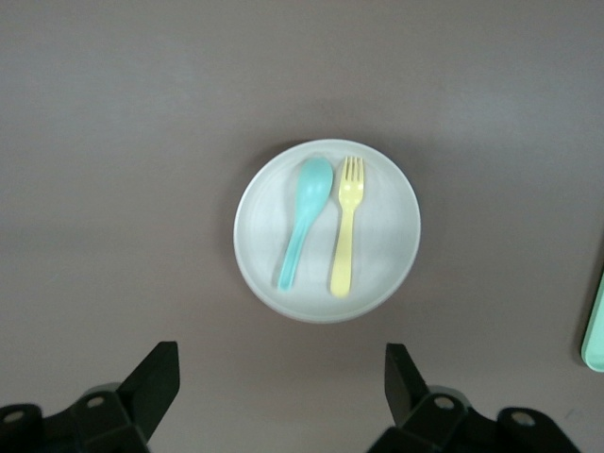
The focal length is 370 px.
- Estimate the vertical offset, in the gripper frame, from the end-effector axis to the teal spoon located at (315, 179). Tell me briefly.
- You'd move 0.095 m up.
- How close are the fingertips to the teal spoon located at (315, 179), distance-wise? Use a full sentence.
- Measured from the fingertips, the teal spoon located at (315, 179) is 0.231 m away.
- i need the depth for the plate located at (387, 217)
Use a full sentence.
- In camera coordinates, the plate located at (387, 217) has a depth of 0.397 m.
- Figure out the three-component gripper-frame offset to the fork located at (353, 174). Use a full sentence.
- The fingertips will meet the fork located at (353, 174) after a gripper-frame move of 0.060 m right, 0.101 m up and 0.221 m forward.
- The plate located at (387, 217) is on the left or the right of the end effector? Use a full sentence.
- To line up with the plate located at (387, 217), the gripper must shift right.
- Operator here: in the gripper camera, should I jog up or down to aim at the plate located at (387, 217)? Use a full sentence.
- Seen from the hand camera, aiming at the plate located at (387, 217) calls for a shift up.
